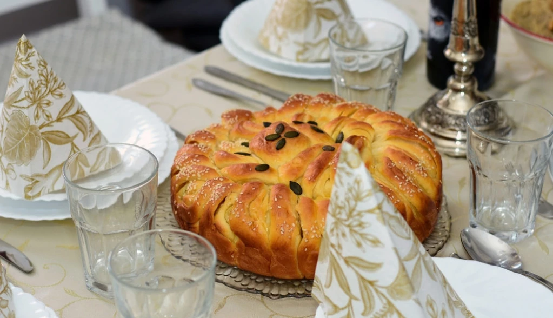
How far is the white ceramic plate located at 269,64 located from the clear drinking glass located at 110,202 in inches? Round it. 18 inches
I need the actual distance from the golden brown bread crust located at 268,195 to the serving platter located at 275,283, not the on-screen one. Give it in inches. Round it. 3 inches
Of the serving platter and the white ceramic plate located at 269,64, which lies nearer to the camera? The serving platter
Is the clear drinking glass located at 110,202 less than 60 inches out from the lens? Yes
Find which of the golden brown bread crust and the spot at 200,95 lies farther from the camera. The spot at 200,95
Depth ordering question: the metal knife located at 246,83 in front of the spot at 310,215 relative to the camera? No
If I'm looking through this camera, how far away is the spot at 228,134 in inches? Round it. 41 inches
